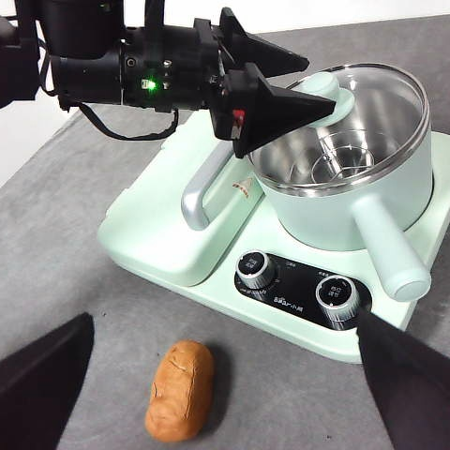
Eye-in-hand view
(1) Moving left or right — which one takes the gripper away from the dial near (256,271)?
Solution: left
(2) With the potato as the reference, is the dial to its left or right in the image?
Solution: right
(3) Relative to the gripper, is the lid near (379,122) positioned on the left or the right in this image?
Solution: right
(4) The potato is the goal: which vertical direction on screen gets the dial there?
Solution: down
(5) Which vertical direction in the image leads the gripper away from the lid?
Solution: down
